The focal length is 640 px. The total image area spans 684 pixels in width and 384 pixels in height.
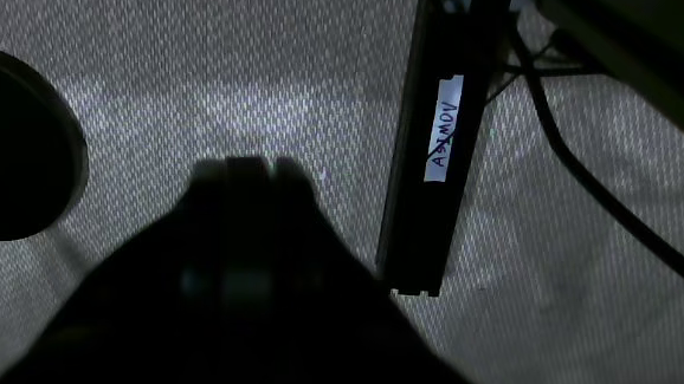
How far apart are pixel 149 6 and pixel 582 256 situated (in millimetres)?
615

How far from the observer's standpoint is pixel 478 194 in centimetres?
82.3

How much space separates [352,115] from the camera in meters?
0.762

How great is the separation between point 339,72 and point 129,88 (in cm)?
24.4

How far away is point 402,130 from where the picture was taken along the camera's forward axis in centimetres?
75.2

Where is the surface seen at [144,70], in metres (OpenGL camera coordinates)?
(-0.229, 0.140, -0.729)

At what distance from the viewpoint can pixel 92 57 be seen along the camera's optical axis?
720 mm

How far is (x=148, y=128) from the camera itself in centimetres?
76.6

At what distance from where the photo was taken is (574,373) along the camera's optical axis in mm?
961

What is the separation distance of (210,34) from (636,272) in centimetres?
61.6

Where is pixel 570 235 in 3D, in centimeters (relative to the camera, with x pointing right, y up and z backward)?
(28.1, -5.8, -85.6)

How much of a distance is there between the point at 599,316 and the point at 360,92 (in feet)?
1.508

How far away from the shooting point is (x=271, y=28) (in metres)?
0.713

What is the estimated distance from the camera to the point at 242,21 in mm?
709

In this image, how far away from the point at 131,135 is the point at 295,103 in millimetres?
205

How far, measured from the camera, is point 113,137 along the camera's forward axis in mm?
769

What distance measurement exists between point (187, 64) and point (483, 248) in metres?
0.438

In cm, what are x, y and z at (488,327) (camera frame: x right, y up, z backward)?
(19.8, -19.1, -92.0)
